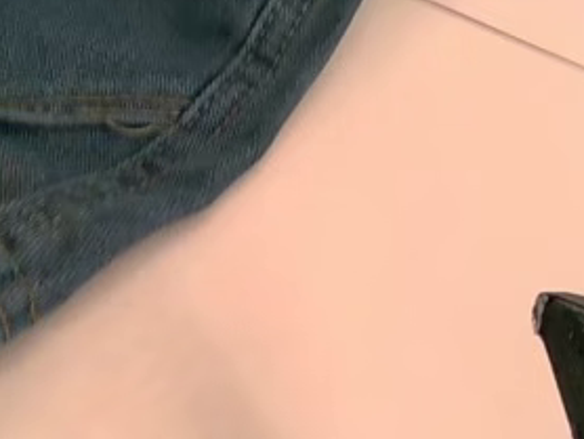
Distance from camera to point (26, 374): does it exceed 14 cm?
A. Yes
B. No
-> A. Yes
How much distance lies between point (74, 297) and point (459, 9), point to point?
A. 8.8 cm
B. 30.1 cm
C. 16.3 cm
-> C. 16.3 cm
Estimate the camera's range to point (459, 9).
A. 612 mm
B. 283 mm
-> B. 283 mm
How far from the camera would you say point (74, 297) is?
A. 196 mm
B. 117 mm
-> A. 196 mm
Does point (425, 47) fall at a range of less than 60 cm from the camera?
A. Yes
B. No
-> A. Yes
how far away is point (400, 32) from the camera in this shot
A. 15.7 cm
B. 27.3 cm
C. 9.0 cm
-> B. 27.3 cm
